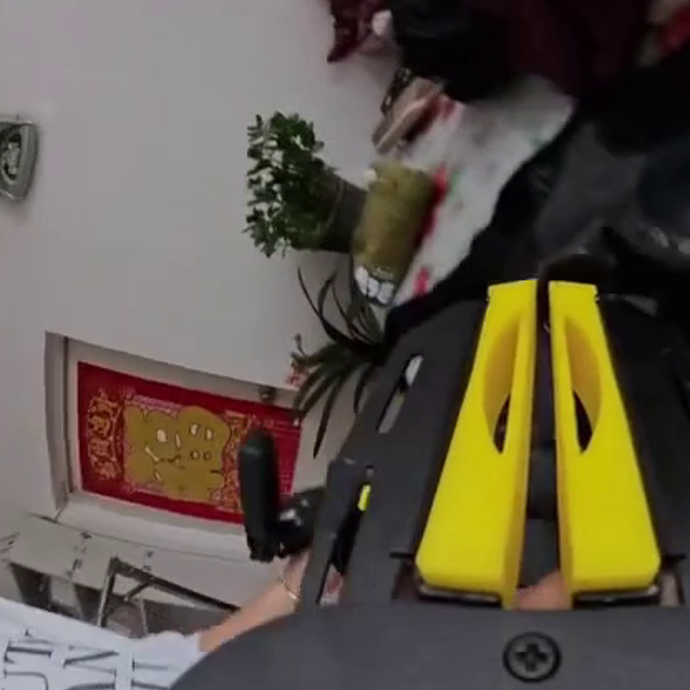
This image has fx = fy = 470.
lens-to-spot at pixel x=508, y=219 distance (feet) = 2.1
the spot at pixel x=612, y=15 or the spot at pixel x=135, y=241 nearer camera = spot at pixel x=612, y=15
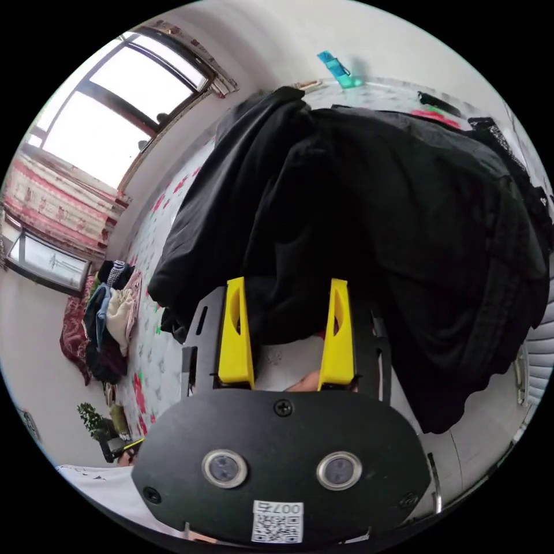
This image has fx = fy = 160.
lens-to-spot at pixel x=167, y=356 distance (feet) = 1.6
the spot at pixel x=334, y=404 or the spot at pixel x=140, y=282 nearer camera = spot at pixel x=334, y=404
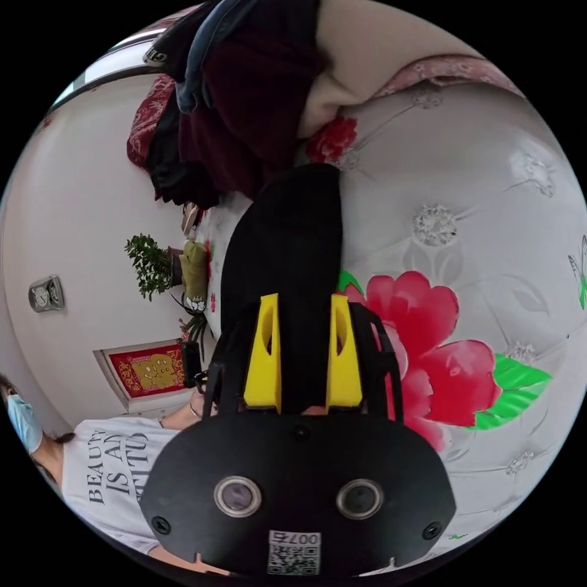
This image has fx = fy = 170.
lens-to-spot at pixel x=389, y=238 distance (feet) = 0.5
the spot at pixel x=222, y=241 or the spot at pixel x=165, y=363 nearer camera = spot at pixel x=222, y=241
